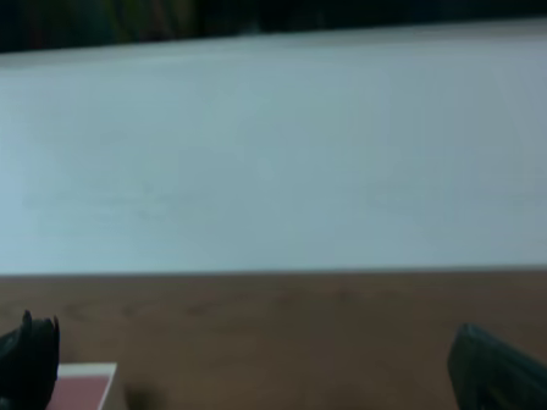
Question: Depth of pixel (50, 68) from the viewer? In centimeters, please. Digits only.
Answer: 56.8

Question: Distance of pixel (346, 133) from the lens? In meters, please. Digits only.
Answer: 0.600

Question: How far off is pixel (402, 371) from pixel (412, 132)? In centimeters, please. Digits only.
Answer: 33.4

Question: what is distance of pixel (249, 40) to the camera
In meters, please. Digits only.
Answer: 0.571

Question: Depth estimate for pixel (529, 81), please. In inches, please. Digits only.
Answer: 22.5

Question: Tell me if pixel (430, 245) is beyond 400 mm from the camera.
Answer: Yep

